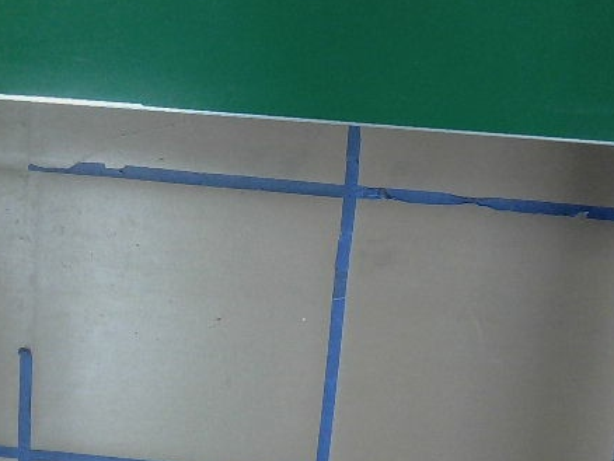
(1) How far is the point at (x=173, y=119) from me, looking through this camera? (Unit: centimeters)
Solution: 49.9 cm
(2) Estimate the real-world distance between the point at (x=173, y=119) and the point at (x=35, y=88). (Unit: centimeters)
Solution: 10.5 cm
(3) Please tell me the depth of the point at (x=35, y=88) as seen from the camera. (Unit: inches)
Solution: 16.7 in
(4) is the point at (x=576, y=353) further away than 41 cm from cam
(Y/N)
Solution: Y
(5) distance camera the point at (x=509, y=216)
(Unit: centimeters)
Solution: 50.2 cm
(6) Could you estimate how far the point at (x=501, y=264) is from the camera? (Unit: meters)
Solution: 0.506 m
